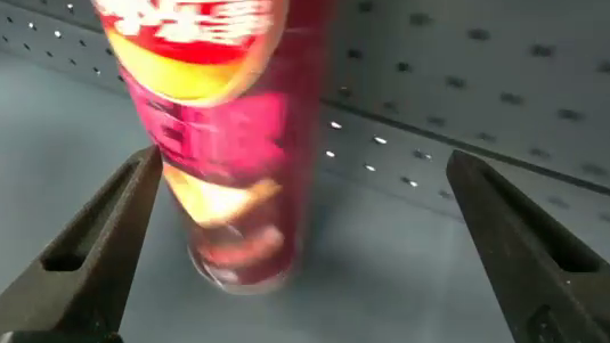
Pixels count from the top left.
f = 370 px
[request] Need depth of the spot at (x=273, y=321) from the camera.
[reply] 0.223 metres
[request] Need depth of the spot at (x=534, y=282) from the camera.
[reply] 0.083 metres
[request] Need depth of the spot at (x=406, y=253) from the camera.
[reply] 0.263 metres
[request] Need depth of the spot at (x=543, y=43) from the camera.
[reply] 0.200 metres
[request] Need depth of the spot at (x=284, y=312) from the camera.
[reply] 0.227 metres
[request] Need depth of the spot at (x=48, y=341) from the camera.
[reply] 0.057 metres
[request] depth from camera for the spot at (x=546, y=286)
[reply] 0.080 metres
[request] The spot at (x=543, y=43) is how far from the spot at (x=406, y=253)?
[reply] 0.149 metres
